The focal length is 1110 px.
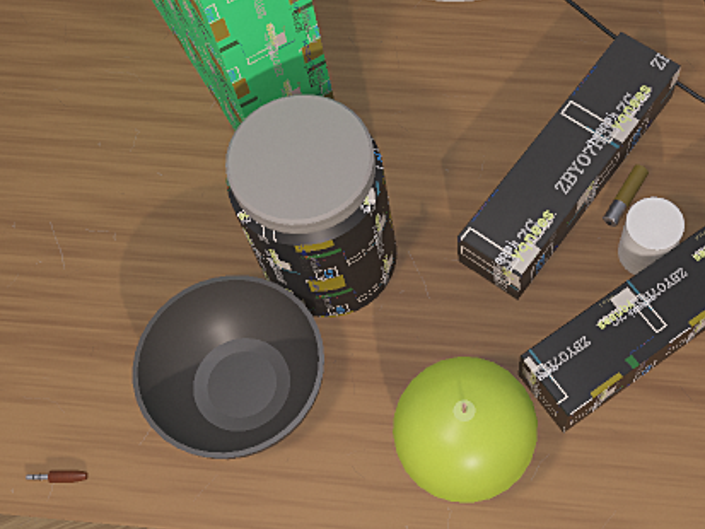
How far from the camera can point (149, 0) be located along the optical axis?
0.80 metres

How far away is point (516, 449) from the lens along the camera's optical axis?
58.6cm

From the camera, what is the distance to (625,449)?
640 millimetres

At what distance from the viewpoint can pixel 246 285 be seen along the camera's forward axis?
66.7cm

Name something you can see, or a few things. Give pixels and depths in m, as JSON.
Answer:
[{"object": "box", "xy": [659, 309], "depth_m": 0.632}, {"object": "jar", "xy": [313, 202], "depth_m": 0.576}, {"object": "cylinder", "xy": [649, 232], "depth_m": 0.646}]

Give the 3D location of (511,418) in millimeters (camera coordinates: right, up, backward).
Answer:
(85, -83, -586)

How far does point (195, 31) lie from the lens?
0.65m

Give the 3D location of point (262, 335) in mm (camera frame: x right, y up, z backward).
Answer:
(-55, -43, -686)

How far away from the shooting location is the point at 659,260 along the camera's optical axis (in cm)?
64.4

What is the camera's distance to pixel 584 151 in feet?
2.23

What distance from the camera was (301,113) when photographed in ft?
1.96
